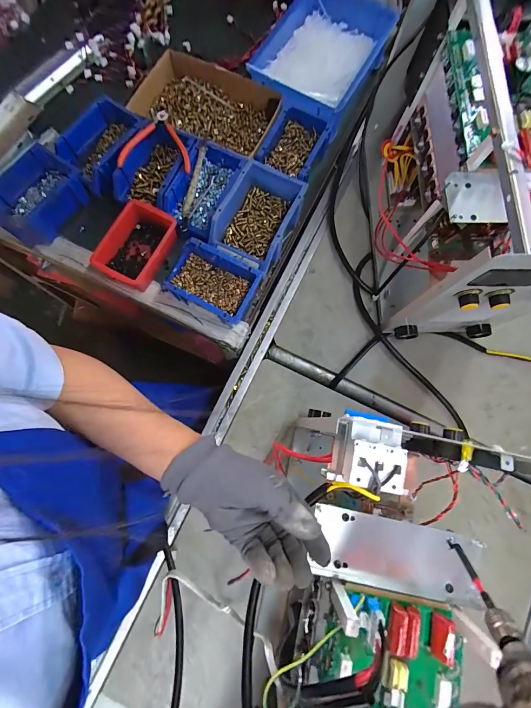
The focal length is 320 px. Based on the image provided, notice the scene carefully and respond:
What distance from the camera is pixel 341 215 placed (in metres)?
0.661

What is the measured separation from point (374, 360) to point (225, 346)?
0.937ft

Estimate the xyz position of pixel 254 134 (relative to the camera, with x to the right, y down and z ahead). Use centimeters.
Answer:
(-2.1, -44.3, 63.9)

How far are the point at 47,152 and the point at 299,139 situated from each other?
0.467 meters

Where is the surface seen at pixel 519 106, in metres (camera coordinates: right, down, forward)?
(0.320, -0.312, 0.398)

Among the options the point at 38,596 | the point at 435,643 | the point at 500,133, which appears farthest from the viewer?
the point at 500,133

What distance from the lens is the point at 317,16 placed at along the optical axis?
666 millimetres

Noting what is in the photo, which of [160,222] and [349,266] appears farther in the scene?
[349,266]

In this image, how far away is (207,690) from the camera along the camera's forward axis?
1.663 ft

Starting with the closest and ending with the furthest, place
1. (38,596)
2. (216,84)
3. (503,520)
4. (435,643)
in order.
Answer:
(38,596)
(435,643)
(503,520)
(216,84)

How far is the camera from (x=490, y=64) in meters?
0.359

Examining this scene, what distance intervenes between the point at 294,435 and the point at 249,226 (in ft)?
1.307

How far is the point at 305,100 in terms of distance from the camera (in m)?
0.602

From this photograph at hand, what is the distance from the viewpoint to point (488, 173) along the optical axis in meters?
0.413

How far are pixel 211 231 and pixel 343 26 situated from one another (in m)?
0.576

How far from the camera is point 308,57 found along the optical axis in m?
0.651

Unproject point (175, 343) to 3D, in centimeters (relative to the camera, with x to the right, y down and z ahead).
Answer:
(-27.5, -3.2, 96.4)

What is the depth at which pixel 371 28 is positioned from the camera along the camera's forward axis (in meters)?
0.684

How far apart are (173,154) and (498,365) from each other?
0.753 m

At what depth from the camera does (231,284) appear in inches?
22.62

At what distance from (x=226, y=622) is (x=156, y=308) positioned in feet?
1.823

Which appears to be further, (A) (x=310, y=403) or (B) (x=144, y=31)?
(B) (x=144, y=31)

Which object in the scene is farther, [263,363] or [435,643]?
[263,363]
